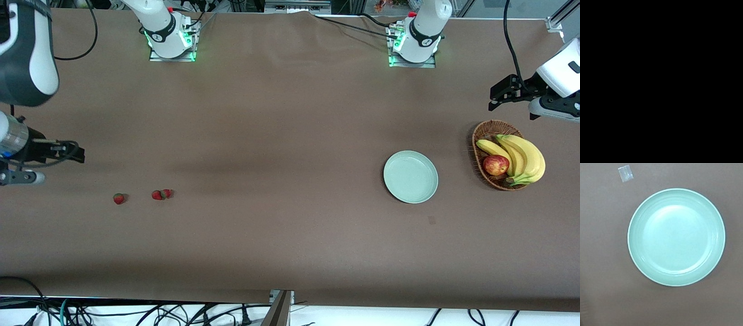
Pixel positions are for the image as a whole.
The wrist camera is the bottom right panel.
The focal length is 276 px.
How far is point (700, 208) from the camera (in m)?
0.563
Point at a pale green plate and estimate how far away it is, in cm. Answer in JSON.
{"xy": [676, 237], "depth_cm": 57.4}
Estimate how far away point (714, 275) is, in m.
0.588
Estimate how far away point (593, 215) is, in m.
0.572
